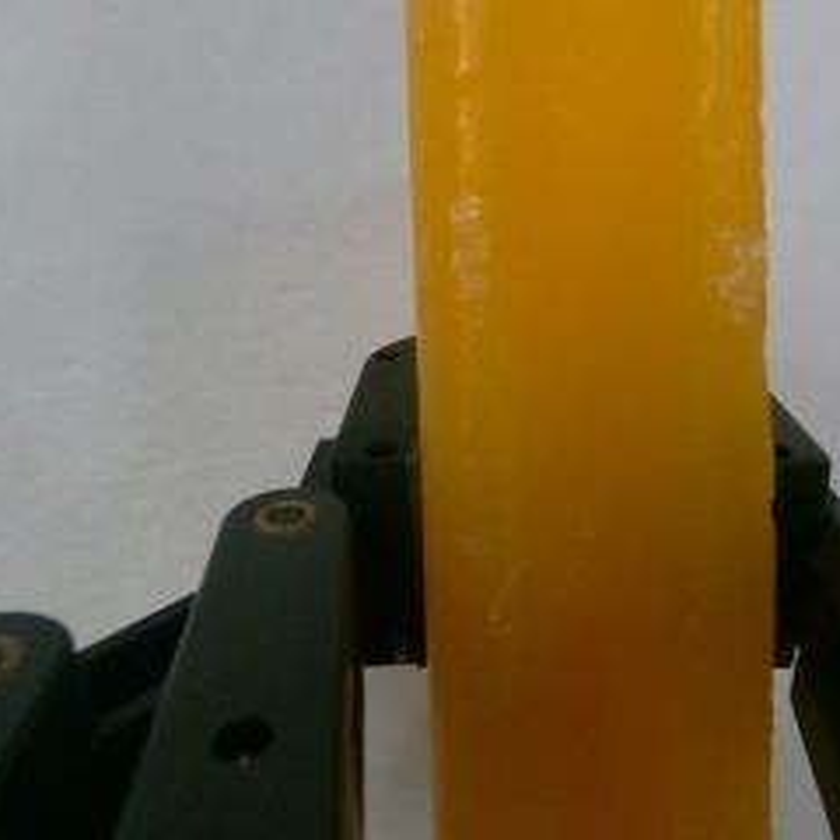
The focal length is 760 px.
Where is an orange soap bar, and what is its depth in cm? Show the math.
Location: (596, 463)
Edge pixels: (420, 424), (766, 414)
Apparent span = sqrt((766 - 420)^2 + (424 - 414)^2) = 346 px
Actual span: about 3.4 cm
Depth = focal length * actual span / apparent span = 760 * 3.4 / 346 = 7.5 cm
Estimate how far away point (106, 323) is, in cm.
13.0
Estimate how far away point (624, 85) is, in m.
0.071
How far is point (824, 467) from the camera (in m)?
0.080
